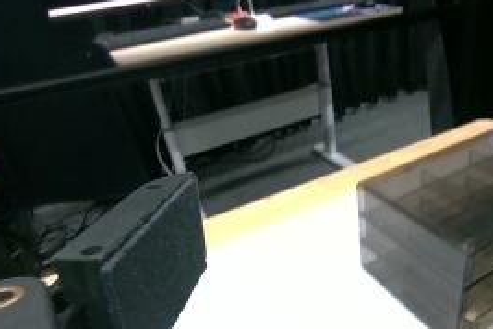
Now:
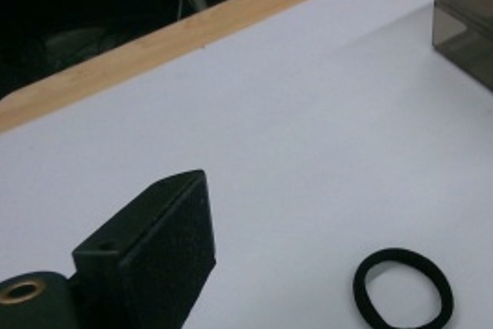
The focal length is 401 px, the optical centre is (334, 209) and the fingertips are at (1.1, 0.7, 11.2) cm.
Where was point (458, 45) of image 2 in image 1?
[377, 266]
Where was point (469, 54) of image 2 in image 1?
[384, 273]
